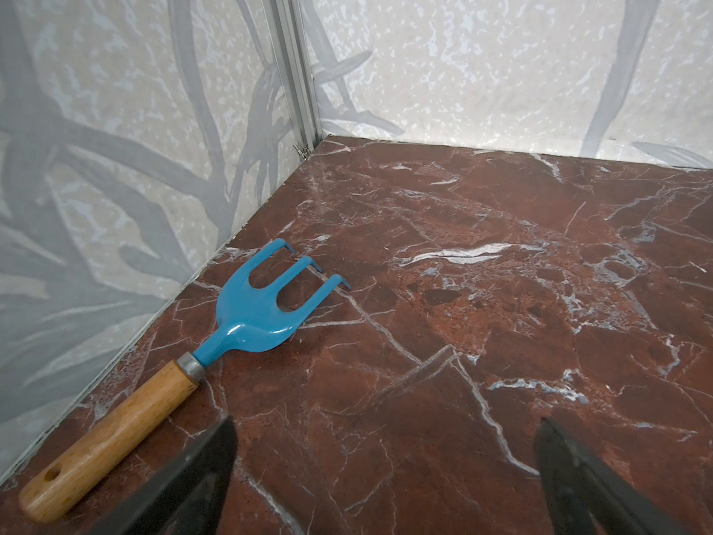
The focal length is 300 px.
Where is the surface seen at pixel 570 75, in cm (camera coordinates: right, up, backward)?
(24.5, 20.5, -32.2)

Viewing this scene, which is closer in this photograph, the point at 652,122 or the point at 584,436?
the point at 584,436

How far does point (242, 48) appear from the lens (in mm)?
359

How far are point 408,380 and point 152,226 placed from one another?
273mm

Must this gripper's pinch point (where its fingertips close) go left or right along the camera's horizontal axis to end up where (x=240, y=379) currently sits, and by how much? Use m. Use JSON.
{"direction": "left", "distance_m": 0.082}

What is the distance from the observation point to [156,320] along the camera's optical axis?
0.247 meters

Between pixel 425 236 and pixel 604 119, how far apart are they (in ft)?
0.907

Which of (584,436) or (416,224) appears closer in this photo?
(584,436)

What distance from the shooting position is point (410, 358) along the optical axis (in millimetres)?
198

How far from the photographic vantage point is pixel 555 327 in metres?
0.198

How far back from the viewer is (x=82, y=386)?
0.886 ft

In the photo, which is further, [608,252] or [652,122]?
[652,122]

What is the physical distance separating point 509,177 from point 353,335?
0.249 meters

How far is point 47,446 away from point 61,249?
0.422 ft

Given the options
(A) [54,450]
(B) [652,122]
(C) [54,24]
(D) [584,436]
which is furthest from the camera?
(B) [652,122]

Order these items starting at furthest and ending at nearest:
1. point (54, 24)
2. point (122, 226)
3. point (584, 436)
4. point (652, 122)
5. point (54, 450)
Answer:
point (652, 122) > point (122, 226) > point (54, 24) > point (54, 450) > point (584, 436)

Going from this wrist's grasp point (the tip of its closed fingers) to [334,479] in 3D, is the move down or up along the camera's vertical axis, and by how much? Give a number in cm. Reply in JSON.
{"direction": "down", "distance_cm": 5.3}

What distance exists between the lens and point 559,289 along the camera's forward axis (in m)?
0.218

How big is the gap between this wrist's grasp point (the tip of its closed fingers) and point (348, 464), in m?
0.084

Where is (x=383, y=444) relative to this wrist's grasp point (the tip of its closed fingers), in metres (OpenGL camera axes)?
(0.008, -0.041, -0.072)

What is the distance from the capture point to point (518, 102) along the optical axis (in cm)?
36.0

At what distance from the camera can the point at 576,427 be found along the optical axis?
157mm

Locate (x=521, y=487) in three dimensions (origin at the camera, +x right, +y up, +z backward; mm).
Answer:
(83, -103, -144)

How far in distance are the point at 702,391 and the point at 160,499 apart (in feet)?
0.859

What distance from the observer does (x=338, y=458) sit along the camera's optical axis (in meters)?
0.165

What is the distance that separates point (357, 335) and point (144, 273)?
223 mm

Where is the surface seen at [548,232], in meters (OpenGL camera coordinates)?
(0.175, 0.030, -0.259)
